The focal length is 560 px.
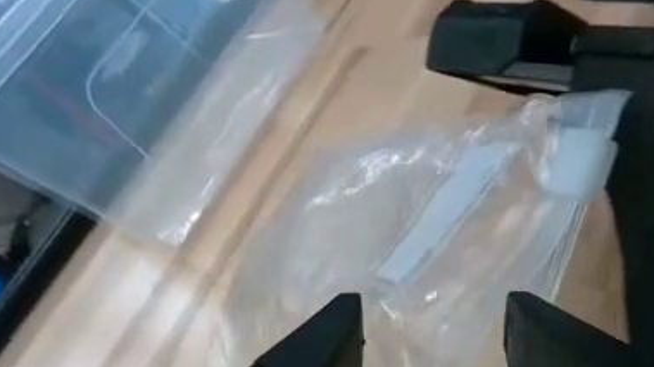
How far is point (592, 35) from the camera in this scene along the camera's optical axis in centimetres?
13.7

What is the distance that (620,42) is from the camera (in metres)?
0.131

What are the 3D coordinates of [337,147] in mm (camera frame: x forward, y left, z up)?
(341, -7, 22)

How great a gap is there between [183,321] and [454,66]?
238mm

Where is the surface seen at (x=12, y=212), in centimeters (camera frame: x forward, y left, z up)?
(267.2, 143.7, -13.9)

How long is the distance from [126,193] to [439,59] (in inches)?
9.98

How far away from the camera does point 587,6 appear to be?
28.2 centimetres

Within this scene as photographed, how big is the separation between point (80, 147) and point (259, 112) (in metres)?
0.127

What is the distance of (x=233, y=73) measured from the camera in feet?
1.284

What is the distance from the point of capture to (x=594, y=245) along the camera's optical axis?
20.3cm

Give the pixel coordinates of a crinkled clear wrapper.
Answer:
(454, 226)

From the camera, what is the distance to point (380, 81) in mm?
357

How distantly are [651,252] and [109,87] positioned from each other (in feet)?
0.970

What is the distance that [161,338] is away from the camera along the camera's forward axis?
33.1cm

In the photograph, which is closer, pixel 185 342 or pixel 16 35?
pixel 16 35

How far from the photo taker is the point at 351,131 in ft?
1.121

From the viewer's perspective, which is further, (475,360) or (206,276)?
(206,276)

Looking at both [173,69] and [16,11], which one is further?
[173,69]
